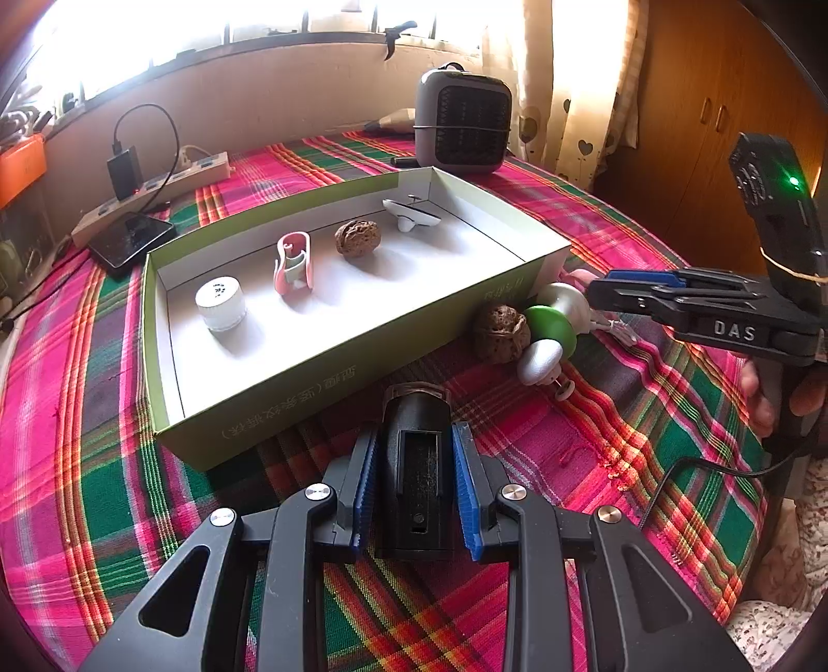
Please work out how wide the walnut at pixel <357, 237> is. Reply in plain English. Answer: About 2.9 cm across.
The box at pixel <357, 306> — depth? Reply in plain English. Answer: Looks like 17.5 cm.
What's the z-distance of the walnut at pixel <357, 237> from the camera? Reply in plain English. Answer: Close to 18.6 cm.
